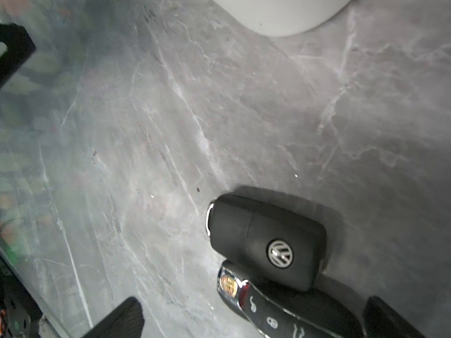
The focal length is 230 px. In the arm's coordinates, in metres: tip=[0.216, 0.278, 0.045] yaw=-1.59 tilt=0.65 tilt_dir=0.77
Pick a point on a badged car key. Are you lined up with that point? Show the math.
Badged car key: at (266, 243)
Spot straight below the gripper: (263, 291)
Offset right in the picture ≈ 0.002 m
Offset up in the picture ≈ 0.022 m
Picture right, in the arm's axes = (cos(yaw), sin(yaw)) = (cos(-1.59), sin(-1.59)) = (-0.019, -1.000)
Picture up, in the arm's axes = (-sin(yaw), cos(yaw)) = (1.000, -0.019)
Move = offset right × picture right + offset up × picture up = 0.002 × (-0.019, -1.000) + 0.022 × (1.000, -0.019) = (0.022, -0.002) m
Goal = tip + move = (0.216, 0.278) + (0.022, -0.002) = (0.238, 0.276) m
Distance to move = √(0.022² + (-0.002)²) = 0.022 m
Lined up (within 0.02 m)? 0.022 ≥ 0.02, so no
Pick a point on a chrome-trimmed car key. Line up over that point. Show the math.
Chrome-trimmed car key: at (291, 326)
Spot straight below the gripper: (263, 291)
Offset right in the picture ≈ 0.015 m
Offset up in the picture ≈ -0.010 m
Picture right, in the arm's axes = (cos(yaw), sin(yaw)) = (cos(-1.59), sin(-1.59)) = (-0.019, -1.000)
Picture up, in the arm's axes = (-sin(yaw), cos(yaw)) = (1.000, -0.019)
Move = offset right × picture right + offset up × picture up = 0.015 × (-0.019, -1.000) + (-0.010) × (1.000, -0.019) = (-0.010, -0.015) m
Goal = tip + move = (0.216, 0.278) + (-0.010, -0.015) = (0.206, 0.263) m
Distance to move = √((-0.010)² + (-0.015)²) = 0.018 m
Lined up to begin with (within 0.02 m)? 0.018 < 0.02, so yes
